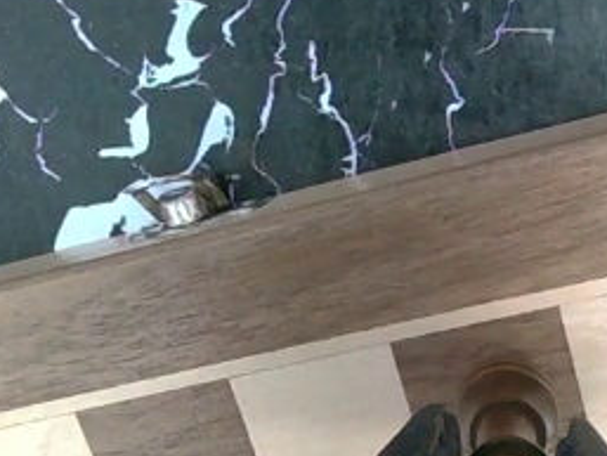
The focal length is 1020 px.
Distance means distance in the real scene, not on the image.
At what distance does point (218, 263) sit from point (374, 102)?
0.138ft

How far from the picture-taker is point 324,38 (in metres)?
0.195

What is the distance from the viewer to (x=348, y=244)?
177 mm

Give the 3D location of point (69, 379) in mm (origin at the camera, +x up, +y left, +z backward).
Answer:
(-28, 41, -197)

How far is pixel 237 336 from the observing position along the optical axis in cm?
18.7

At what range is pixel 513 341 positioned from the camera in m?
0.174

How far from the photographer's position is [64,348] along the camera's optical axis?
19.6cm

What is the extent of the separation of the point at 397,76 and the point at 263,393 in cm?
6.3

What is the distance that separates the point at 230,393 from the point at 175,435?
1.4 cm

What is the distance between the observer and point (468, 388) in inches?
6.86

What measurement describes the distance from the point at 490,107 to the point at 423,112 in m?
0.012

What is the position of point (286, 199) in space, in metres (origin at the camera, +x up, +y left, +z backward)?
(0.005, 0.002, -0.197)

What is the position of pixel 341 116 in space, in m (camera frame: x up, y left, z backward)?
(0.021, -0.008, -0.198)

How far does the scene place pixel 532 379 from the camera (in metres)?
0.170

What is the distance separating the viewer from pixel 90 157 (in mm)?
213

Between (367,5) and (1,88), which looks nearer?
(367,5)

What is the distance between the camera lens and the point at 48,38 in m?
0.209

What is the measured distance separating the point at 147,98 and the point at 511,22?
71 mm

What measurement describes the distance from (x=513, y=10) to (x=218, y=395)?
3.46 inches
